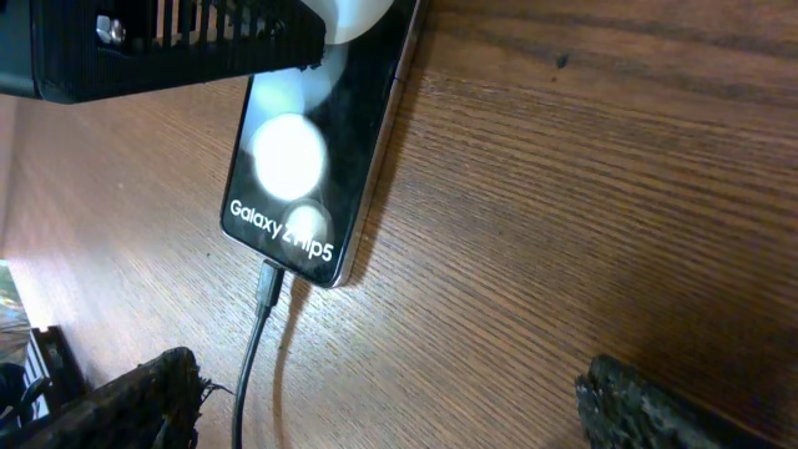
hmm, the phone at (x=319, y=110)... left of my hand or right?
Should be left.
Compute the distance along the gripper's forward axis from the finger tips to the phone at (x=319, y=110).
9.1 centimetres more.
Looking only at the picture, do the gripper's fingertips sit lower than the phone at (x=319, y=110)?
Yes.
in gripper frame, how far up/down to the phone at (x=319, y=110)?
You'd move 4.6 centimetres up.
